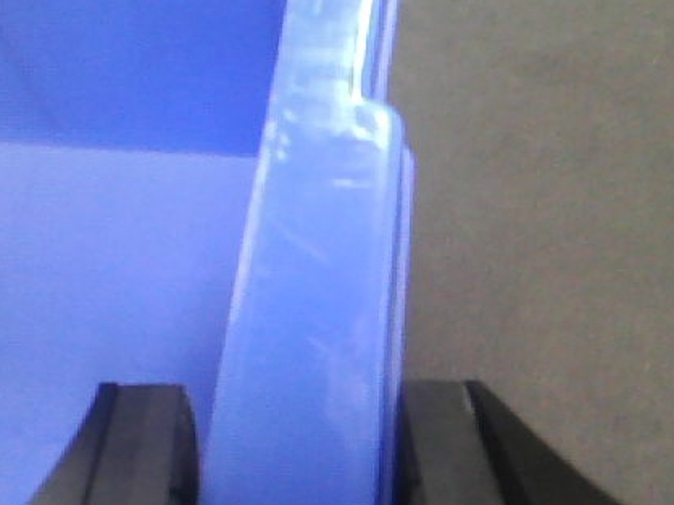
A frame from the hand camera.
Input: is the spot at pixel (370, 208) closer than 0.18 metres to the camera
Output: Yes
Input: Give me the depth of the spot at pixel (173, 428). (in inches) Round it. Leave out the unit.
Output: 4
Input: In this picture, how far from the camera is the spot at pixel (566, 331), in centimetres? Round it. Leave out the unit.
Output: 46
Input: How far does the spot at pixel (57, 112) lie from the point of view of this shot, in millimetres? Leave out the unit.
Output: 311
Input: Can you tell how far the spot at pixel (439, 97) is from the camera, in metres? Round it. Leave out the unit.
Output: 0.57
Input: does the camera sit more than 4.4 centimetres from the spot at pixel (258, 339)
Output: Yes
